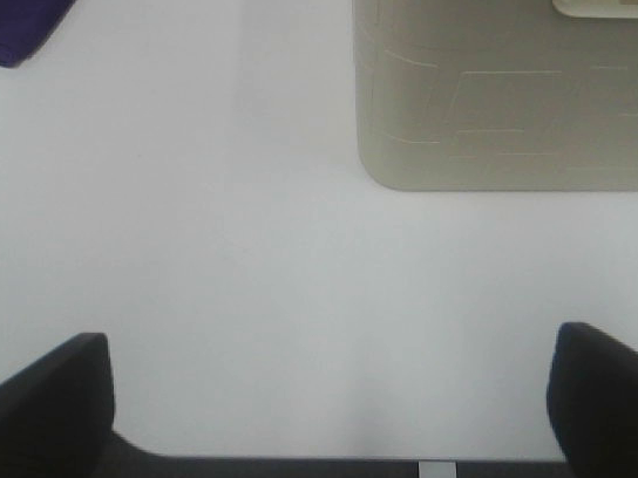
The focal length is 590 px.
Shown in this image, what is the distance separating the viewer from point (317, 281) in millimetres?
369

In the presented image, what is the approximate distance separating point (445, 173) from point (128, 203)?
0.687ft

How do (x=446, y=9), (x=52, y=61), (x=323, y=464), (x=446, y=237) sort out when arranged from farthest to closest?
(x=52, y=61) → (x=446, y=237) → (x=323, y=464) → (x=446, y=9)

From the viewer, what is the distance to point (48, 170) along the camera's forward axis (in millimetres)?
407

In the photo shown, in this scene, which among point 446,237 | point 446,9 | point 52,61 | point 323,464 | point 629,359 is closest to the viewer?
point 629,359

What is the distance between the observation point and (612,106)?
0.948 feet

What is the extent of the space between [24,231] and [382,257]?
0.233 m

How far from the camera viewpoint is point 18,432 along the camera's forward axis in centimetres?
8.8

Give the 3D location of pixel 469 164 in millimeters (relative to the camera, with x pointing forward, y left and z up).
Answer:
(355, -92, 45)

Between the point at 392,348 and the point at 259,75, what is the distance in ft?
0.752

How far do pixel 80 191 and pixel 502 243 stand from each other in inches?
11.12

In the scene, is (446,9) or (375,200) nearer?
(446,9)

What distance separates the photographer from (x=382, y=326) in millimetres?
356

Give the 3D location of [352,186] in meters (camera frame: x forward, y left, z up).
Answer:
(0.399, -0.023, 0.036)

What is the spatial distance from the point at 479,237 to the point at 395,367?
103 mm

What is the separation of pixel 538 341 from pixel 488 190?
0.345 feet

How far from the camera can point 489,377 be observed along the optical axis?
0.342 m

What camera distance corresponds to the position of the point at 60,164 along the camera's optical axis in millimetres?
409

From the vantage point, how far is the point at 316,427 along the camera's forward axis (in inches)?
13.08

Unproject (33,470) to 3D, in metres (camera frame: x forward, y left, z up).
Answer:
(0.092, 0.043, -0.035)

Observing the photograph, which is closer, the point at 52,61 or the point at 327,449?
the point at 327,449

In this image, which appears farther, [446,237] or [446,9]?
[446,237]

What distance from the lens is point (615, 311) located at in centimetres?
35.9
